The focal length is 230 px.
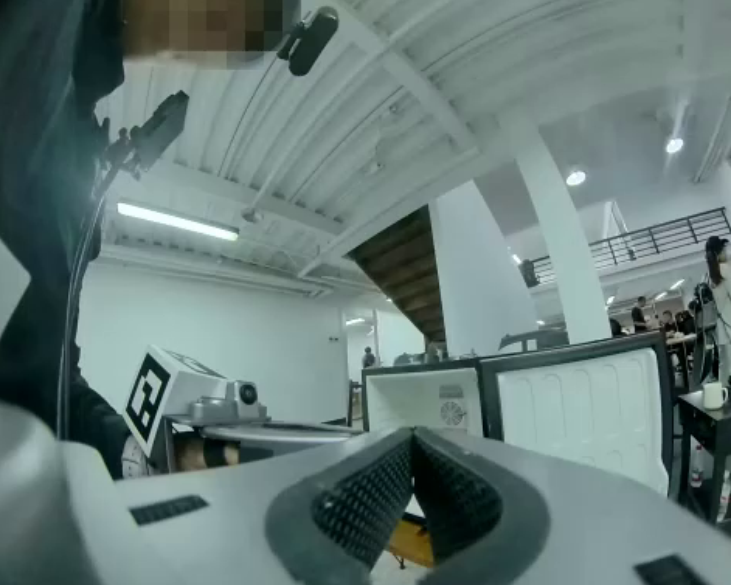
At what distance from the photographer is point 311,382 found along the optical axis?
3.71m

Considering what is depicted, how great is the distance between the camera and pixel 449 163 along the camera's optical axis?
1.67 metres

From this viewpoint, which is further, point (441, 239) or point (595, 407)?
point (441, 239)

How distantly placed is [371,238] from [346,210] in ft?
1.53

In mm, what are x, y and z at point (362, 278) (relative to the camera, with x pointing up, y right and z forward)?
(235, -56, 3970)

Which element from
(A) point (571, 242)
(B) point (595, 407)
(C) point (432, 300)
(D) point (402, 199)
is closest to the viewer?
(B) point (595, 407)

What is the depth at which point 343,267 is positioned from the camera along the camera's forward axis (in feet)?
11.28

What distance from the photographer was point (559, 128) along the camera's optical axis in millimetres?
1117

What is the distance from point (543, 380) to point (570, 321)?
83.8cm

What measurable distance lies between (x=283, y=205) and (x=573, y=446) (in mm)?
2716

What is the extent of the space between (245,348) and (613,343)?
3764 mm

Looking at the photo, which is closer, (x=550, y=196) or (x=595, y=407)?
(x=595, y=407)

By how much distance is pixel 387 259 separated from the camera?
10.343 ft

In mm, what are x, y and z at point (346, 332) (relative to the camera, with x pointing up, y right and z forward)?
(-768, -368, 4504)

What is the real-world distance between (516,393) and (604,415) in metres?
0.19

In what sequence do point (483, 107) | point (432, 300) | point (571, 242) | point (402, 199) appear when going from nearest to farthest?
point (571, 242) < point (483, 107) < point (402, 199) < point (432, 300)

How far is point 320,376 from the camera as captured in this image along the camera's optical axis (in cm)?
385.8

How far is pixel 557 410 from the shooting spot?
32.6cm

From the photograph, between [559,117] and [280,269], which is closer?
[559,117]

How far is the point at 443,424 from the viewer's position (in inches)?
27.80

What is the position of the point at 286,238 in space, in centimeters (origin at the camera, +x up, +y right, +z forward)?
(70.2, -102.8, 305.1)

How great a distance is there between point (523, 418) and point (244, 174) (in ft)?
8.54

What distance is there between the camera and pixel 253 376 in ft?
10.49
